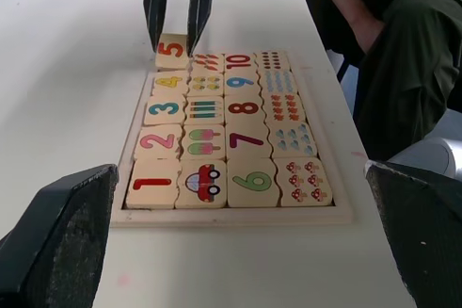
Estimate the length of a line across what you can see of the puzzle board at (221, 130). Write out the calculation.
True size ≈ 13.4 cm
Edges: (130, 130), (322, 130)
Size in the image = 322 − 130 = 192 px
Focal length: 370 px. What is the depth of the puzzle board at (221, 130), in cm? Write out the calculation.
Depth = focal length × true size / size in the image = 370 × 13.4 / 192 = 25.8 cm
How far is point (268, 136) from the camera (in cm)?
24.9
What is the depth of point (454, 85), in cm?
81.9
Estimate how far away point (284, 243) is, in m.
0.187
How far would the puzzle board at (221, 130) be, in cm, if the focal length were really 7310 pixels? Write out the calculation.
Depth = focal length × true size / size in the image = 7310 × 13.4 / 192 = 510.2 cm
